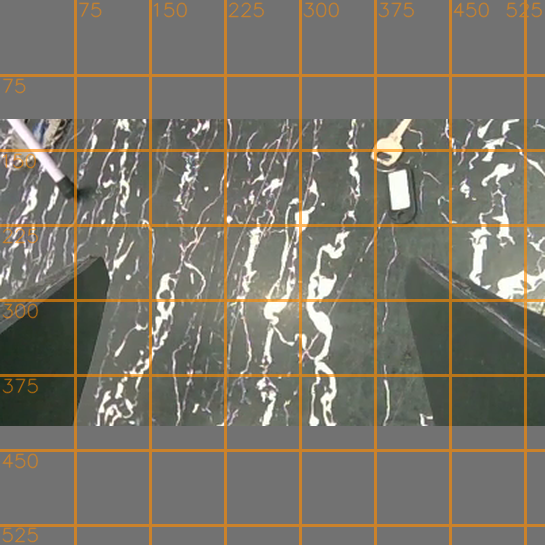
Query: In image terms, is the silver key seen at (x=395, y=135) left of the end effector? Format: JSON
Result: {"value": false}
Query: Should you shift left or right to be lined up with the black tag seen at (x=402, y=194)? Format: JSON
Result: {"value": "right"}
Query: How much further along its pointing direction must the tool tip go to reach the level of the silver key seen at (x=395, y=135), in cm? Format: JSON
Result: {"value_cm": 23}
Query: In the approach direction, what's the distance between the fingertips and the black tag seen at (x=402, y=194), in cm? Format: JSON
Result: {"value_cm": 18}
